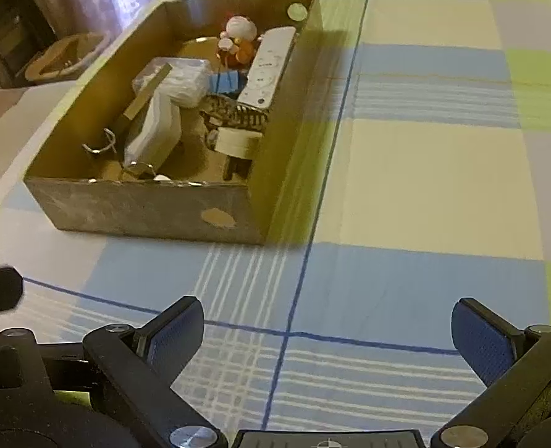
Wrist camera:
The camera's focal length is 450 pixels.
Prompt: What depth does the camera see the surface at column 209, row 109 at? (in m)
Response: 0.466

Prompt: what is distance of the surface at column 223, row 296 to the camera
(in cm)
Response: 32.5

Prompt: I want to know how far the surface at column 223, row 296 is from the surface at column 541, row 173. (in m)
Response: 0.268

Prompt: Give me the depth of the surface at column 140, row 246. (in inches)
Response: 14.6

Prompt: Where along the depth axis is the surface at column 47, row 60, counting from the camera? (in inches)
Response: 75.4

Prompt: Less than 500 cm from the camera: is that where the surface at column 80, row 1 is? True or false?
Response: True

